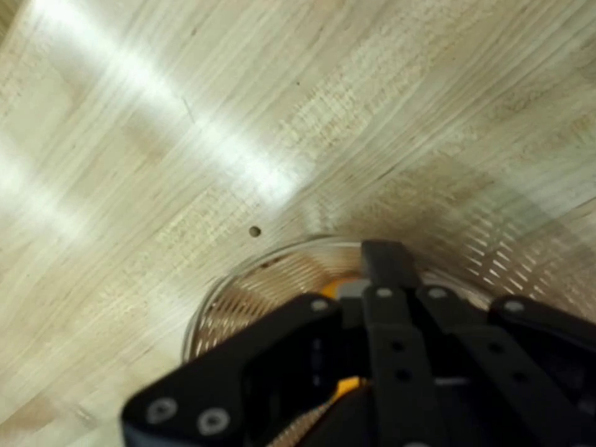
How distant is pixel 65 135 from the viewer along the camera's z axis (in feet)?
0.83

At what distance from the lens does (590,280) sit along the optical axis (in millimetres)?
193

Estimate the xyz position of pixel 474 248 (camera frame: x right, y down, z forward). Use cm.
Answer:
(7.9, 1.1, 20.4)

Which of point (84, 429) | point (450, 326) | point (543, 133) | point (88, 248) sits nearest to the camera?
point (450, 326)

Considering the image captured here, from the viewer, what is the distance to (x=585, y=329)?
10.9 cm

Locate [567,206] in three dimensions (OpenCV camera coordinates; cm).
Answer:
(11.0, -0.7, 18.4)

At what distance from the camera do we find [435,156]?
19.3 centimetres

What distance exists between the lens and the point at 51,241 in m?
0.29

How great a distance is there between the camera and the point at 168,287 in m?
0.28

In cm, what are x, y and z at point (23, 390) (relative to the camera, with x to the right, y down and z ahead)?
(-23.4, 14.3, 39.1)

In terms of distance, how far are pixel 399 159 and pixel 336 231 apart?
0.157 ft

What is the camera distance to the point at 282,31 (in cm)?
19.2

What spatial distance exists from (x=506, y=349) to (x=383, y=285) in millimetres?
41

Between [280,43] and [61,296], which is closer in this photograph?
[280,43]

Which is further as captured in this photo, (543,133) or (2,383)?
(2,383)

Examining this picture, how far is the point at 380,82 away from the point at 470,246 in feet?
0.27

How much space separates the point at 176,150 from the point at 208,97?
0.04 meters

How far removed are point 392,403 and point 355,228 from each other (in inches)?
5.71

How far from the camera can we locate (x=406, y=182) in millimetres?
202

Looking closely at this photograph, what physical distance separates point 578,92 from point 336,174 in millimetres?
99

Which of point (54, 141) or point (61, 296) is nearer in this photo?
point (54, 141)

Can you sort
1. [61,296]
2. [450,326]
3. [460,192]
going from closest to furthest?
[450,326] < [460,192] < [61,296]

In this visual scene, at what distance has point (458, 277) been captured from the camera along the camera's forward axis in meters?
0.21
